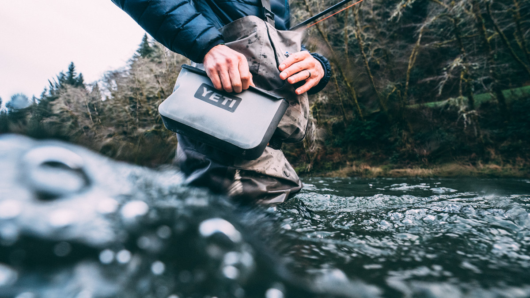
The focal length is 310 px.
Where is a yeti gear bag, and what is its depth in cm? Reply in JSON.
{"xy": [222, 115], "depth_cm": 58.8}
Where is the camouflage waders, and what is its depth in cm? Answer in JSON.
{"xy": [290, 127], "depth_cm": 79.3}
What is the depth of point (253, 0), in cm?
78.3
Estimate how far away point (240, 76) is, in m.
0.604
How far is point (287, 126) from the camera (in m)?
0.784
